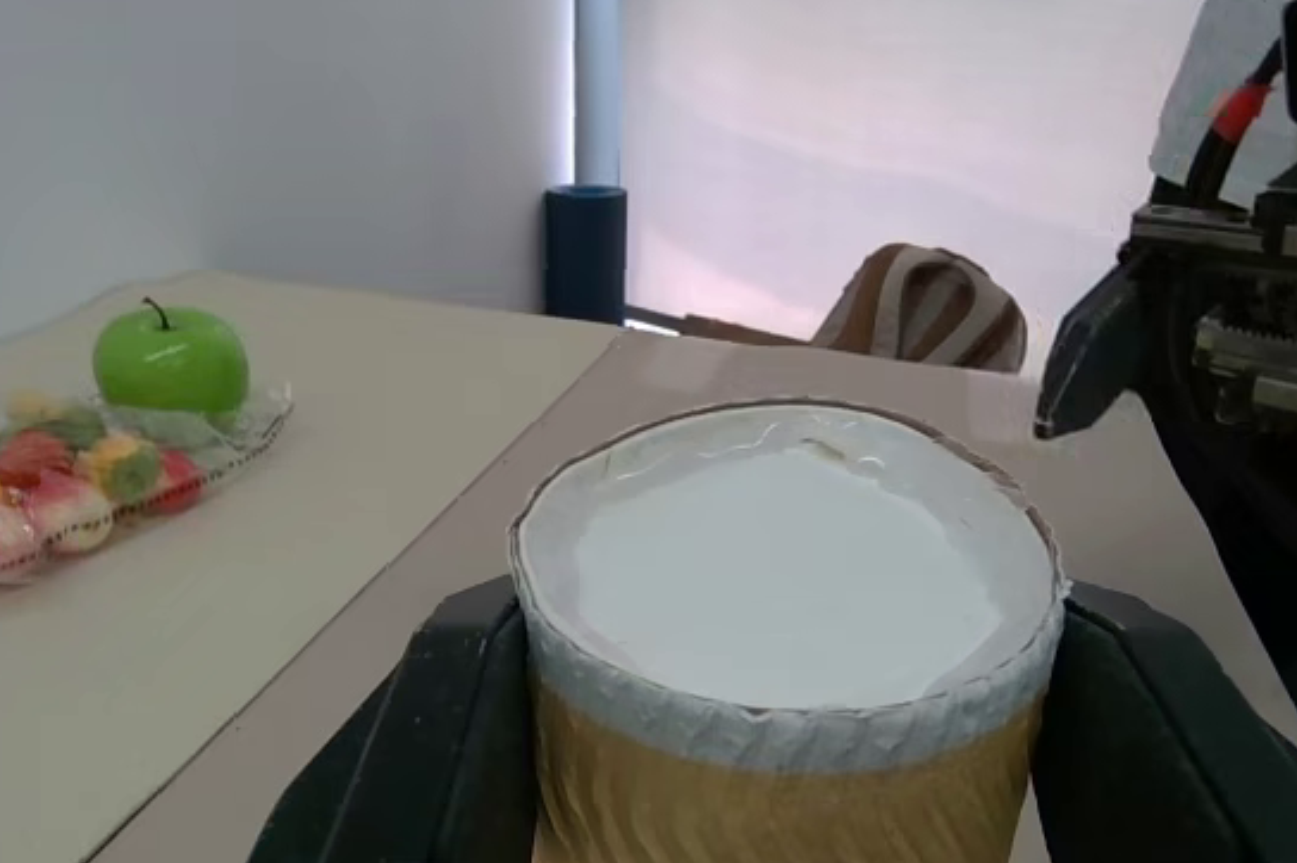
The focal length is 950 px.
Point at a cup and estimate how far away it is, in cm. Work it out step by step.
Position in the image: (792, 601)
Opposite edges: (538, 758), (1032, 744)
Size in pixels = √((1032 - 538)² + (758 - 744)²) = 494 px
Real size ≈ 4.3 cm
Depth = focal length × real size / size in pixels = 950 × 4.3 / 494 = 8.3 cm
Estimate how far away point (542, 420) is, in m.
0.574
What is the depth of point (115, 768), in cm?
30.4
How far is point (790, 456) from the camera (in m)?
0.110
